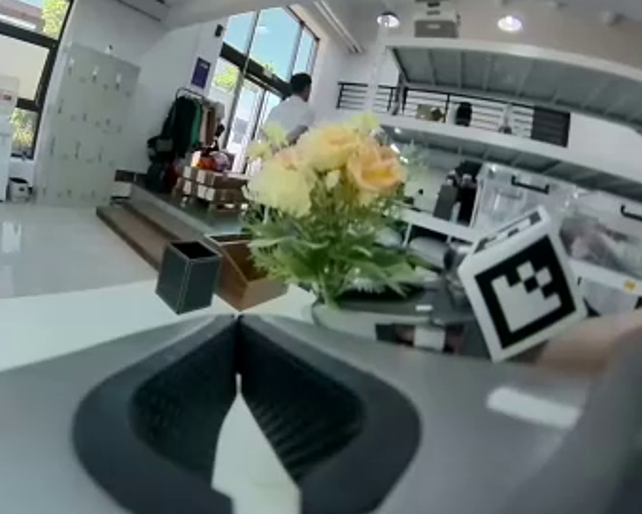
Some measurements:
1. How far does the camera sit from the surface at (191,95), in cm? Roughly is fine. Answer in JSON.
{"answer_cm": 349}
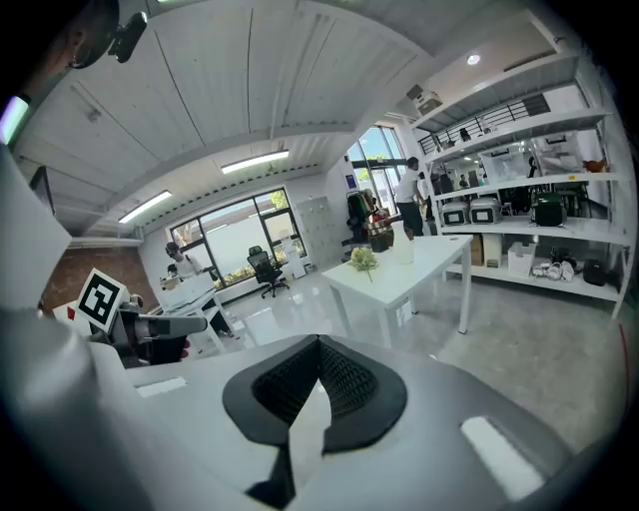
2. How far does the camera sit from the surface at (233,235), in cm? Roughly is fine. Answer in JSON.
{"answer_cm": 385}
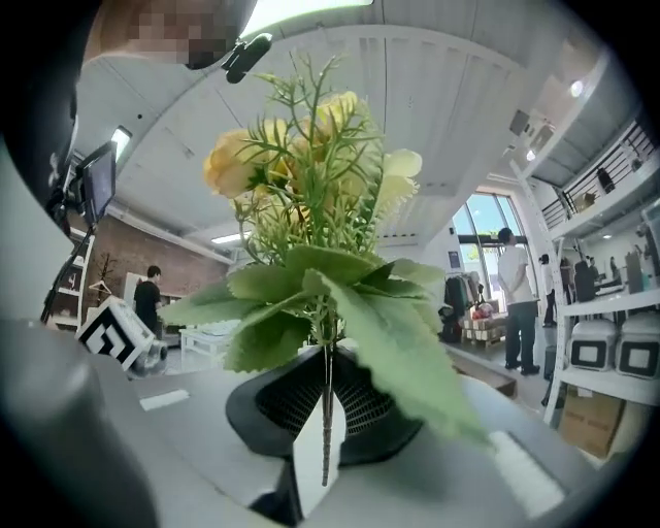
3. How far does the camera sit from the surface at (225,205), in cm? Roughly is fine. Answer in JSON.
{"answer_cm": 229}
